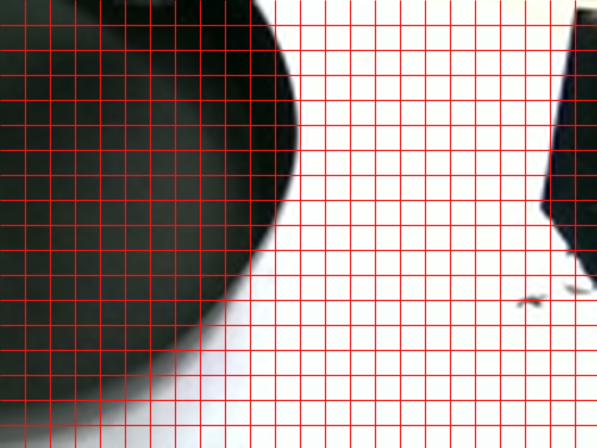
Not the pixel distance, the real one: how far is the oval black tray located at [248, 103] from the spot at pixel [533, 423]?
10.5 cm
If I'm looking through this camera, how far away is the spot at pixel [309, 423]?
23.0 cm
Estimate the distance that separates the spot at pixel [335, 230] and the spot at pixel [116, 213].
5.8 cm
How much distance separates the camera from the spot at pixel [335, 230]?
25.6 cm
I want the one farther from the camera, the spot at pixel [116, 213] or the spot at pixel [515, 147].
The spot at pixel [515, 147]
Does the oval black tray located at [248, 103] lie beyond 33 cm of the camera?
Nope
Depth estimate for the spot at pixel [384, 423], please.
23.6 cm
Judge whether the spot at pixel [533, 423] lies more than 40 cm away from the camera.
Nope
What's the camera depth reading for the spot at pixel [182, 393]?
22.4 cm
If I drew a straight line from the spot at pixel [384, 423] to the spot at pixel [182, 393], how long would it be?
4.8 cm
